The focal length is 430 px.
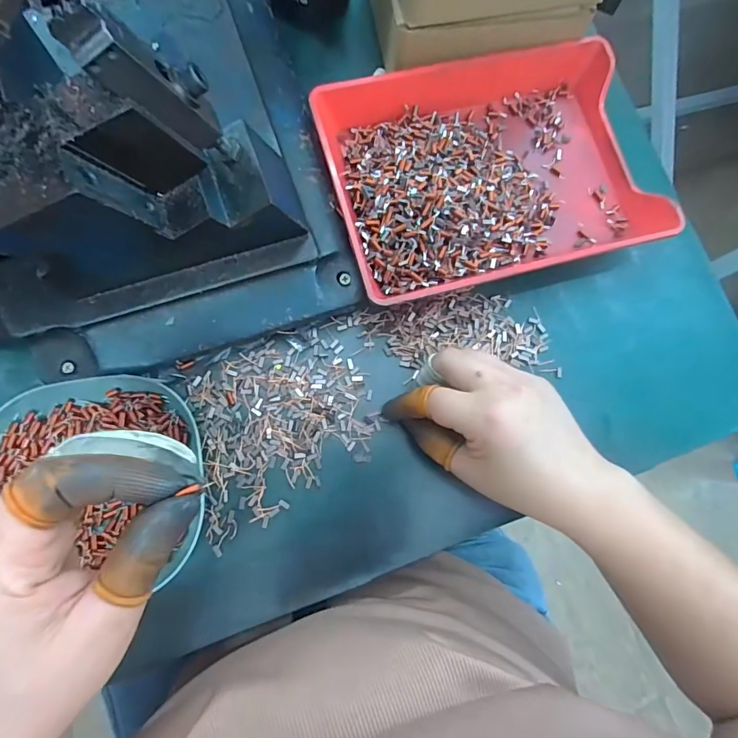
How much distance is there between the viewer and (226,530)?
11.18 inches

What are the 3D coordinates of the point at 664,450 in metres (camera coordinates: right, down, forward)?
(0.215, 0.059, 0.315)

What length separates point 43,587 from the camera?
0.505 feet

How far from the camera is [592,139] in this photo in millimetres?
356

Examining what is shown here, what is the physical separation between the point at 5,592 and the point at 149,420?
0.15m

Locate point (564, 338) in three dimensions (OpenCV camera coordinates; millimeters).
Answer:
(150, -23, 332)

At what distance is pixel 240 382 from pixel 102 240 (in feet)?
0.39

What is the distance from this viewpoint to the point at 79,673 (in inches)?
6.46

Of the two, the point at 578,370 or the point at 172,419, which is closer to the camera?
the point at 172,419

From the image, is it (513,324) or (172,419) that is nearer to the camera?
(172,419)

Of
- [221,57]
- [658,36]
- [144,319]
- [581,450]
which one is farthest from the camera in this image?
[658,36]

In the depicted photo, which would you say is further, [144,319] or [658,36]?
[658,36]

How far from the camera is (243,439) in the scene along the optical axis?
11.65 inches

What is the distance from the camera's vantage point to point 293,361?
31.0 centimetres

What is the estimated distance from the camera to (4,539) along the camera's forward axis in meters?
0.15

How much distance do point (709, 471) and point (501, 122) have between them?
4.097ft

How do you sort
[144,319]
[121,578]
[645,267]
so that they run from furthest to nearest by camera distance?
[645,267], [144,319], [121,578]

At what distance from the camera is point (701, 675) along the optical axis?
262 mm

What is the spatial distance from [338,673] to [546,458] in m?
0.15

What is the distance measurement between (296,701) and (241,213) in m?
0.26

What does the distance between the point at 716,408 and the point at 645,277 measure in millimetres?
113

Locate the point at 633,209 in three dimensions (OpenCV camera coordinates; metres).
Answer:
(0.210, -0.127, 0.343)

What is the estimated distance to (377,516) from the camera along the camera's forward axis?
29.7 cm
